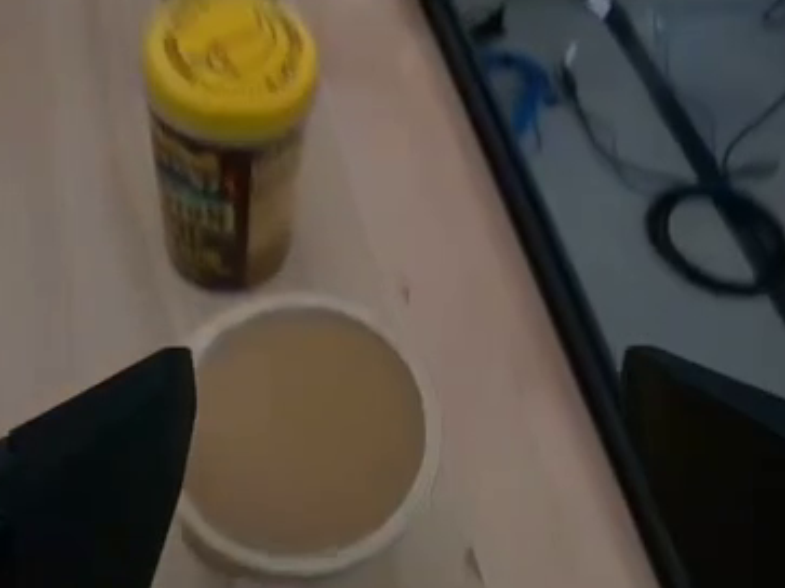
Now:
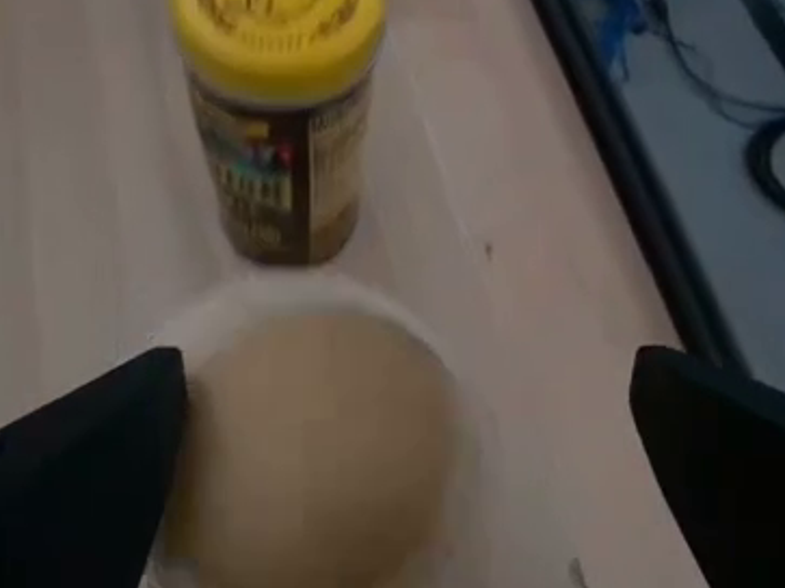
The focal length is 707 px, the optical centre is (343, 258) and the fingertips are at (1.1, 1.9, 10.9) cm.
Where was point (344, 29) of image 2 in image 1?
[287, 84]
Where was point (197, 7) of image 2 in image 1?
[165, 58]
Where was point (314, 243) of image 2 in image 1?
[251, 265]
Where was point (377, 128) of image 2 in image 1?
[308, 173]
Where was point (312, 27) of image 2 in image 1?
[260, 80]
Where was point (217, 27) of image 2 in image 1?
[180, 75]
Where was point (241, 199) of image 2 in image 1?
[187, 226]
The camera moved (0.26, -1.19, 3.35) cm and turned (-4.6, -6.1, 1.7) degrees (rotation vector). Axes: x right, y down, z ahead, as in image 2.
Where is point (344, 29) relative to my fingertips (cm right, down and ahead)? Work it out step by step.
In image 1: (287, 84)
Lens distortion: small, but the parallax is too slight for a reliable depth
Depth ~ 15.3 cm
Right of the camera = (x - centre x) * depth / focal length = (344 - 343) * 15.3 / 707 = 0.0 cm
Down from the camera = (y - centre y) * depth / focal length = (29 - 258) * 15.3 / 707 = -5.0 cm
Offset = (right, down, depth) - fingertips = (0.0, -5.0, 15.3) - (1.1, 1.9, 10.9) = (-1.1, -6.9, 4.4) cm
Would the fingertips close on that exact spot? no
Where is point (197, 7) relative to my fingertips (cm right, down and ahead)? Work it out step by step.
In image 1: (165, 58)
Lens distortion: small
Corrected for the turn = (165, 58) rotated by (4.6, 6.1, -1.7) degrees = (233, 5)
Shift in x = 233 - 197 = 36 px
Pixels from centre = 233 - 343 = -110 px
Depth = (focal length * move right - pixels from centre * move ahead) / shift = (707 * 0.26 - (-110) * 3.35) / 36 = (183.82 - (-368.5)) / 36 = 552.32 / 36 = 15.3 cm
Right of the camera = (x - centre x) * depth / focal length = (197 - 343) * 15.3 / 707 = -3.2 cm
Down from the camera = (y - centre y) * depth / focal length = (7 - 258) * 15.3 / 707 = -5.4 cm
Offset = (right, down, depth) - fingertips = (-3.2, -5.4, 15.3) - (1.1, 1.9, 10.9) = (-4.3, -7.3, 4.4) cm
Would the fingertips close on that exact spot? no
